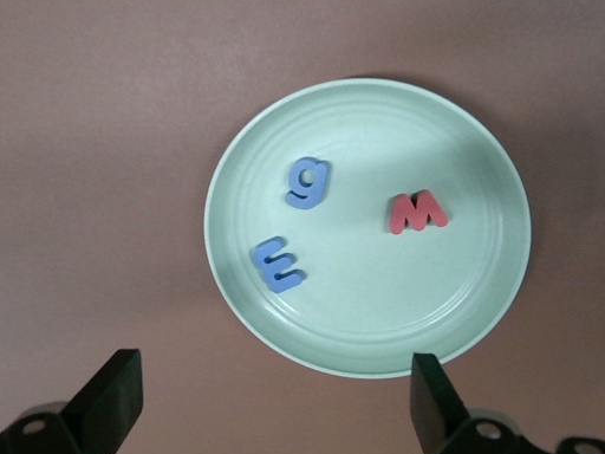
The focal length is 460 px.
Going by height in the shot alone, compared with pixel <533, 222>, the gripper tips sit lower.
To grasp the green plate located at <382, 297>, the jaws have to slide right.
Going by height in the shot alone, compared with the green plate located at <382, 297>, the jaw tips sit lower.
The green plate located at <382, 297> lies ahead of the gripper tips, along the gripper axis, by 6.0 in.
